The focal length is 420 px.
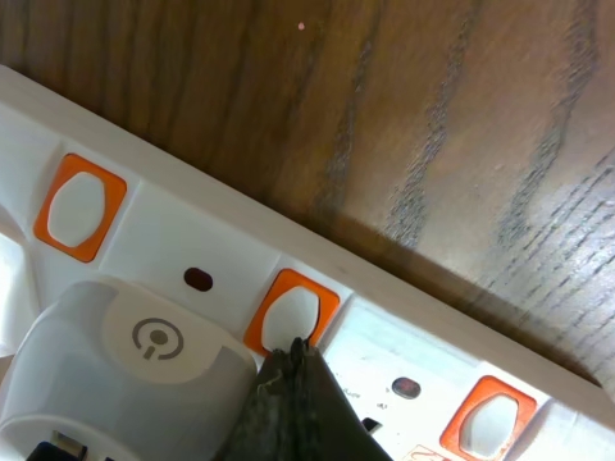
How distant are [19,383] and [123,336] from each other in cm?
2.2

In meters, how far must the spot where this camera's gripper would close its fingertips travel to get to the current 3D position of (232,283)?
0.03

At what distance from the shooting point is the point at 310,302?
9.8cm

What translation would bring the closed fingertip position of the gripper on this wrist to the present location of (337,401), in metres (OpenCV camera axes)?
(0.012, -0.006, -0.026)

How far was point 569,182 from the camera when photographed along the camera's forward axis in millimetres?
99

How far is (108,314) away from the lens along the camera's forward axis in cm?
7.5

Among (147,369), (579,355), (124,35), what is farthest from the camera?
(579,355)

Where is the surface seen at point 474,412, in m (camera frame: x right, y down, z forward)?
(0.041, 0.045, 0.105)

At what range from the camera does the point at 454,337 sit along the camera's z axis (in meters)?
0.10

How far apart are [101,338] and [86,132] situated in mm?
50

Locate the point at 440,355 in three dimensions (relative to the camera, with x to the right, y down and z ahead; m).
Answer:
(0.031, 0.030, 0.101)

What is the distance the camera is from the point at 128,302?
7.8 cm

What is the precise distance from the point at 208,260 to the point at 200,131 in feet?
0.11

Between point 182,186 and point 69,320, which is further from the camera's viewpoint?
point 182,186

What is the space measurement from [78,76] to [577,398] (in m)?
0.15

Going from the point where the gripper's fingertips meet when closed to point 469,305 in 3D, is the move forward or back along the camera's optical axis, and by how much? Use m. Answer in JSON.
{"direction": "forward", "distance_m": 0.023}

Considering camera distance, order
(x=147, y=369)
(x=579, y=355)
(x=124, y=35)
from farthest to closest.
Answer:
1. (x=579, y=355)
2. (x=124, y=35)
3. (x=147, y=369)

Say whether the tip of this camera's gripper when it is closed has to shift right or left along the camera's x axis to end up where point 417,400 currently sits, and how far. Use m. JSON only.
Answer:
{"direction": "right", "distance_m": 0.033}

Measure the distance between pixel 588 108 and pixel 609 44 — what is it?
0.041 ft

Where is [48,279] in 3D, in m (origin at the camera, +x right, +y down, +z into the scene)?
(-0.063, 0.012, 0.096)

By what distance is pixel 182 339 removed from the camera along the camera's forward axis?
0.08 m

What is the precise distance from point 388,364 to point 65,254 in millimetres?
81

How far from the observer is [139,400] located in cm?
6.9

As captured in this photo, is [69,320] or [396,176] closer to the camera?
[69,320]

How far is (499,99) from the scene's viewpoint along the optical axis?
0.09m

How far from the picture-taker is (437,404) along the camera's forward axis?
104 mm

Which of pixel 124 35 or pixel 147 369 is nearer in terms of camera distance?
pixel 147 369
